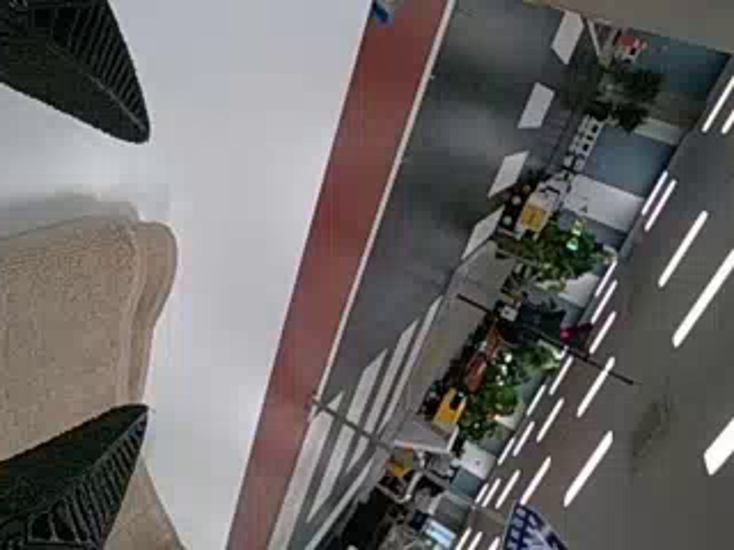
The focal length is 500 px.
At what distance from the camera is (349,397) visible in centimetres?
481.0

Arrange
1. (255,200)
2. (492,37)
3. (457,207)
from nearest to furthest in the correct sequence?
(255,200) → (492,37) → (457,207)

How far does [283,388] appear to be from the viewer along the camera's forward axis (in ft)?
10.325

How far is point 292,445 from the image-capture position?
3861mm

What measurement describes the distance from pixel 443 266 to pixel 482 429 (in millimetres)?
5680

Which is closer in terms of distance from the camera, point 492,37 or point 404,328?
point 492,37

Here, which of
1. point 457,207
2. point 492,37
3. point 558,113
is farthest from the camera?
point 558,113

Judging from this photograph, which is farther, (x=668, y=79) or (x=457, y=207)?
(x=668, y=79)

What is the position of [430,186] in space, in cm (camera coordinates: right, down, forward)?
(50.2, -71.0, 401.7)

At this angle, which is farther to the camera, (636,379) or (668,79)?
(668,79)

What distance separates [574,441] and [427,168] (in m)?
6.459

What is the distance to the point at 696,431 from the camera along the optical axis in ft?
14.038

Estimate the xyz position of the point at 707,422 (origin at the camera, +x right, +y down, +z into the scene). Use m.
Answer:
(2.802, 1.221, 4.165)

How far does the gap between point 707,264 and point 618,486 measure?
9.687 ft

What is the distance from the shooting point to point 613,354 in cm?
869.8

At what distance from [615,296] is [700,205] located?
3686mm

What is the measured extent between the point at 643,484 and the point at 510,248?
14.974 ft

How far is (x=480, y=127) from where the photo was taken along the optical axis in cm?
463.7

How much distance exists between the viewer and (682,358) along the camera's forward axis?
5477 mm

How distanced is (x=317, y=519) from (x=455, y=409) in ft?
11.842

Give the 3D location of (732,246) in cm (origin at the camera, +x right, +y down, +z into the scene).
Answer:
(413.6, -32.5, 572.6)

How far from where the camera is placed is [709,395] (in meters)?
4.392

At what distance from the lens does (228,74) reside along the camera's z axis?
334 millimetres
